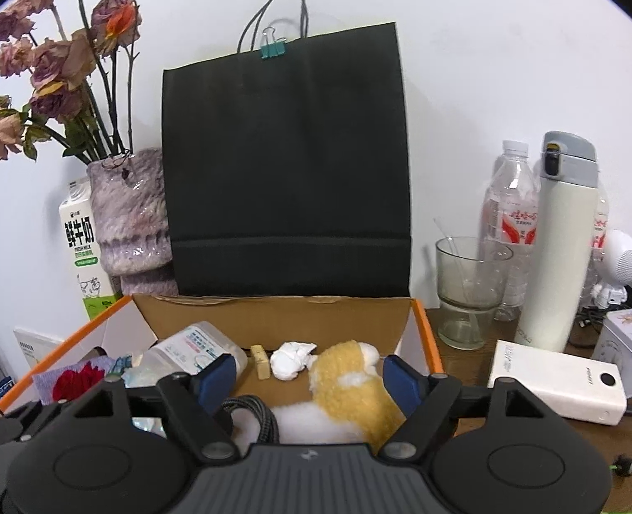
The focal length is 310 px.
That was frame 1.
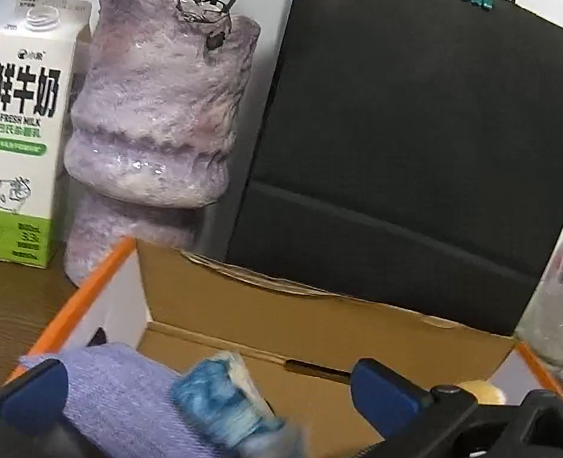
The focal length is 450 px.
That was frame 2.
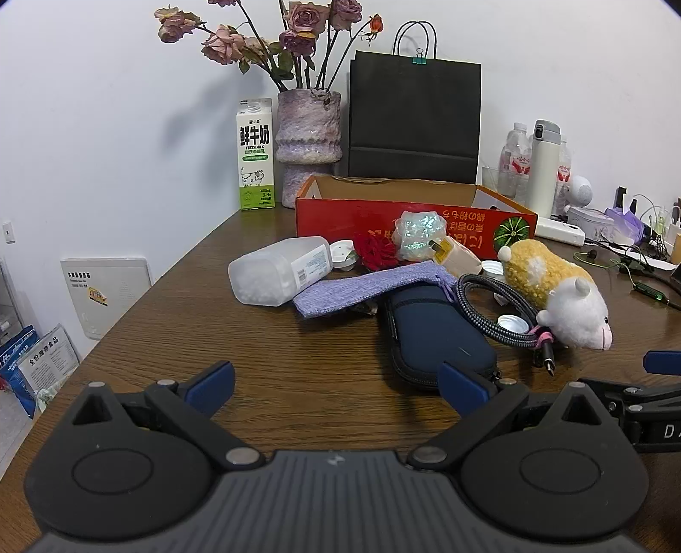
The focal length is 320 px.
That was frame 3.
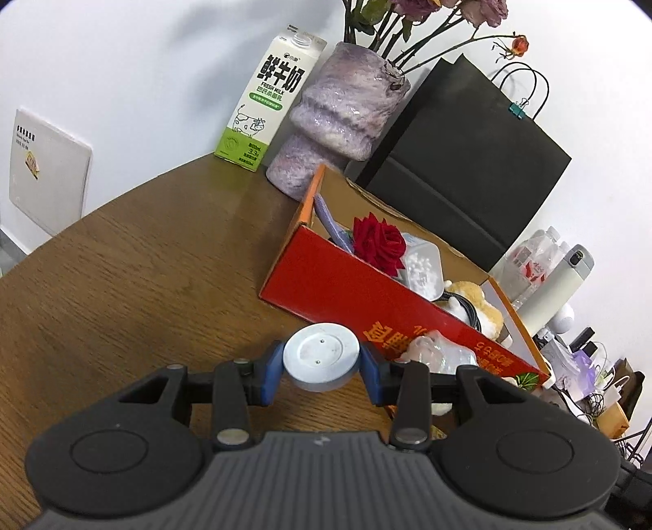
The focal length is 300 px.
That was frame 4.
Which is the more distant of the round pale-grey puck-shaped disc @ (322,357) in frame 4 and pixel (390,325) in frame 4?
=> pixel (390,325) in frame 4
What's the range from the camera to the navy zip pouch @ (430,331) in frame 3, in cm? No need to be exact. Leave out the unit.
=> 20
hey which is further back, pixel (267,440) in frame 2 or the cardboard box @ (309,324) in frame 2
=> cardboard box @ (309,324) in frame 2
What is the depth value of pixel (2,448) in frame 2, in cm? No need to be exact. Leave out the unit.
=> 6
